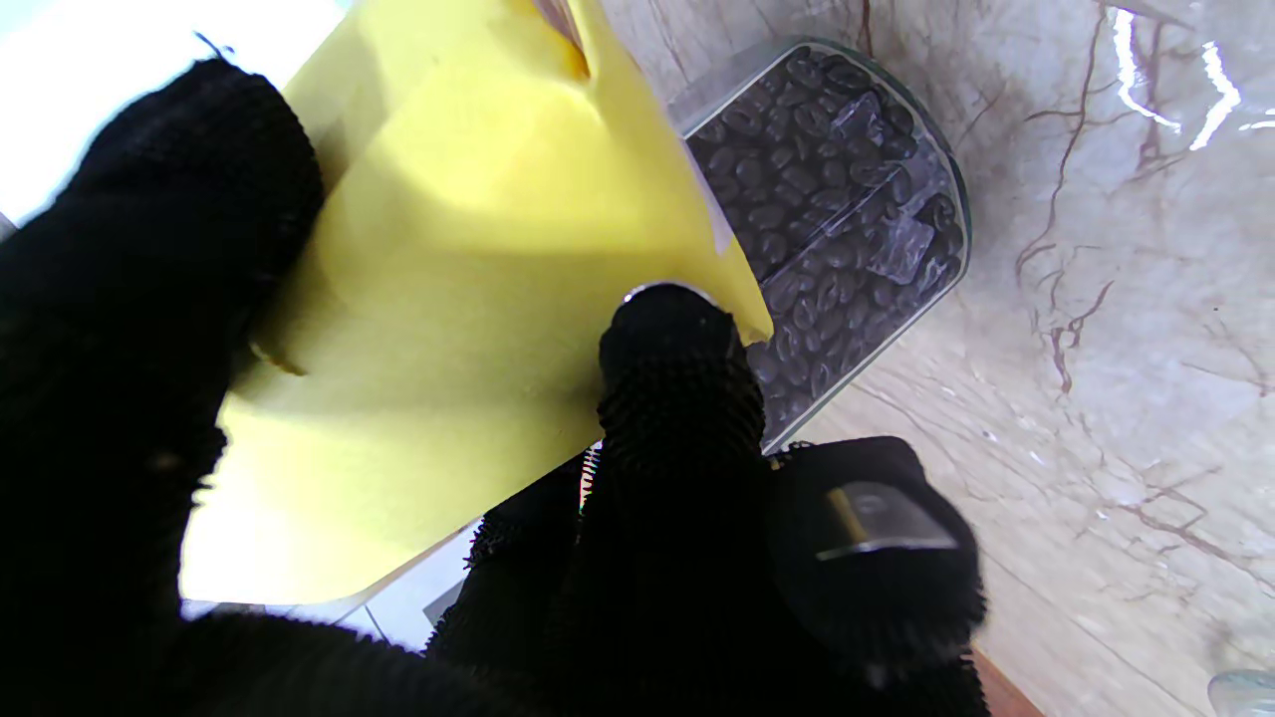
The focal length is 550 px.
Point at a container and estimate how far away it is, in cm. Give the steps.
Pixel: (821, 152)
Endpoints: (785, 40), (876, 355)
Size in the image = sqrt((876 - 785)^2 + (355 - 40)^2) = 328 px
True size ≈ 9.7 cm
Distance from the camera = focal length * true size / size in the image = 550 * 9.7 / 328 = 16.3 cm
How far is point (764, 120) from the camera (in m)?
0.15
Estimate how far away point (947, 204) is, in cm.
15.8
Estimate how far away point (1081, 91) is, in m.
0.12
